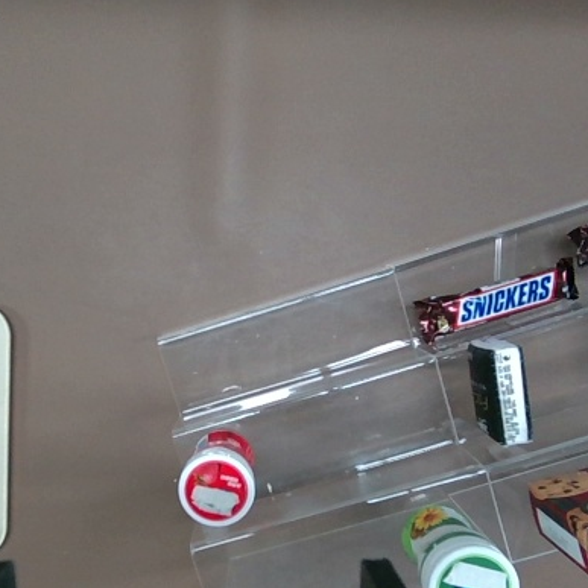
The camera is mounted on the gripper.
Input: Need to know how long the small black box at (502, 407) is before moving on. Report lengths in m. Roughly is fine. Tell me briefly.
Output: Somewhere around 0.08 meters.
